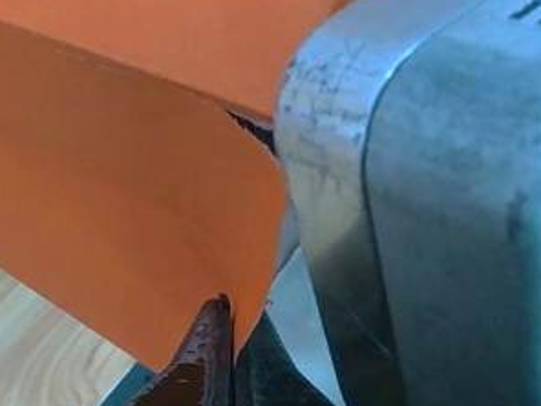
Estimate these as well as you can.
Question: How much distance separates the camera from the spot at 499,273? Reply in plain English.
Answer: It's about 4.6 cm away.

Question: Estimate the camera's range to the spot at 33,401. Reply in plain English.
Answer: About 33.2 cm from the camera.

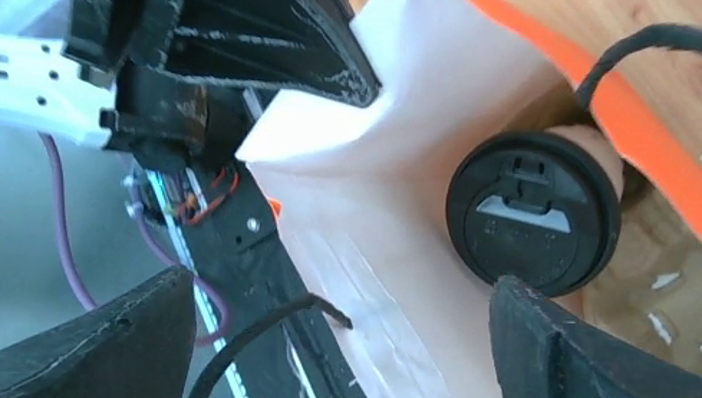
Question: How much distance separates the camera from the spot at 161,188? Reply in plain English.
Answer: It's about 57.4 cm away.

Question: Estimate the camera's range to the spot at 227,278. Reply in plain English.
Answer: About 53.1 cm from the camera.

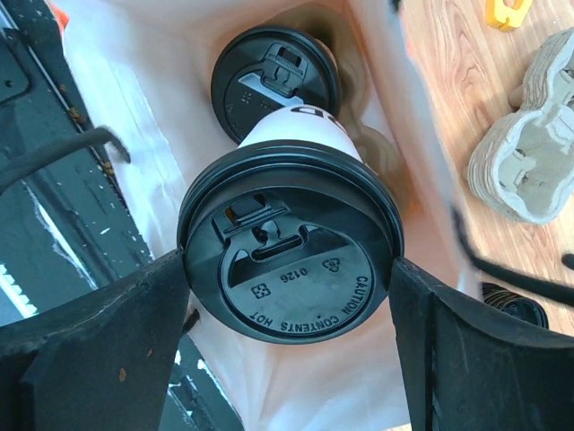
Question: How much distance separates the camera from the spot at 112,253? Reply in plain English.
Answer: It's about 37.8 cm away.

Question: Estimate the camera's range to the spot at 404,262. Reply in plain English.
Answer: About 12.8 cm from the camera.

